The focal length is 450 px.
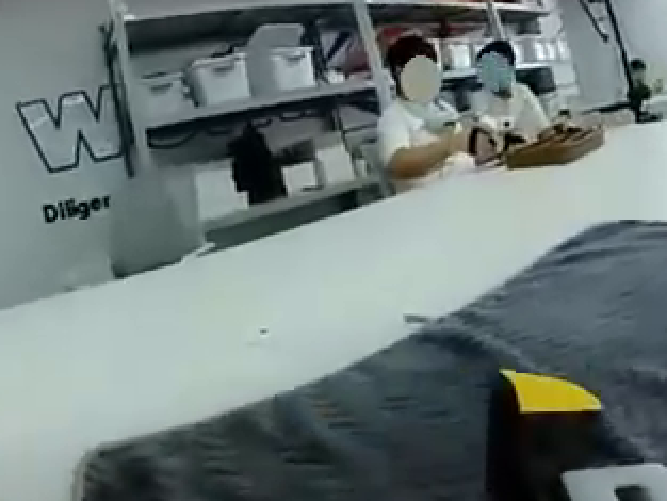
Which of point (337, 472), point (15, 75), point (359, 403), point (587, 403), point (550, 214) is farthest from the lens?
point (15, 75)

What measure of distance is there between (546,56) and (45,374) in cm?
452.7

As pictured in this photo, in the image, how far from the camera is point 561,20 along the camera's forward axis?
414.6 cm

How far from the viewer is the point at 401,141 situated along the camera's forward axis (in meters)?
1.689

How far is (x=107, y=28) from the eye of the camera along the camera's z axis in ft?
7.428

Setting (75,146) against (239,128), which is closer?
(75,146)

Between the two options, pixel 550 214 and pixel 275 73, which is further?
pixel 275 73

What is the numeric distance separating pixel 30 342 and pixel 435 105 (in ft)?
5.654

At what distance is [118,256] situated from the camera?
5.959ft

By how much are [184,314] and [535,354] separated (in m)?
0.497

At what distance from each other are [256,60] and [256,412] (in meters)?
2.256

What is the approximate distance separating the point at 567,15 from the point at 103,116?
4.820 metres

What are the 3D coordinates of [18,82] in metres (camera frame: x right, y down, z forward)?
(-1.822, -0.960, 2.042)

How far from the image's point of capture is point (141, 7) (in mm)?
2379

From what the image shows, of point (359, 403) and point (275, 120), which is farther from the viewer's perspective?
point (275, 120)

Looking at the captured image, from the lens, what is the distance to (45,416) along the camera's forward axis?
0.366 metres

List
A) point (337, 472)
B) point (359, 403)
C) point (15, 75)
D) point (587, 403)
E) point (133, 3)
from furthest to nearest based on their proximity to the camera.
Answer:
point (133, 3)
point (15, 75)
point (359, 403)
point (337, 472)
point (587, 403)

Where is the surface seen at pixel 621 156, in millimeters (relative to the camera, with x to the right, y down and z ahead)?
(821, -217, 1062)

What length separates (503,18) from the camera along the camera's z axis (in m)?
3.592

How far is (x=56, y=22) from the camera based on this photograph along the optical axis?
211.5 cm

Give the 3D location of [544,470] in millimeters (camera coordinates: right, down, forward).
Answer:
(43, 43, 74)

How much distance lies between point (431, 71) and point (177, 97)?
1315mm

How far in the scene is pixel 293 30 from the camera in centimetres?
237.0
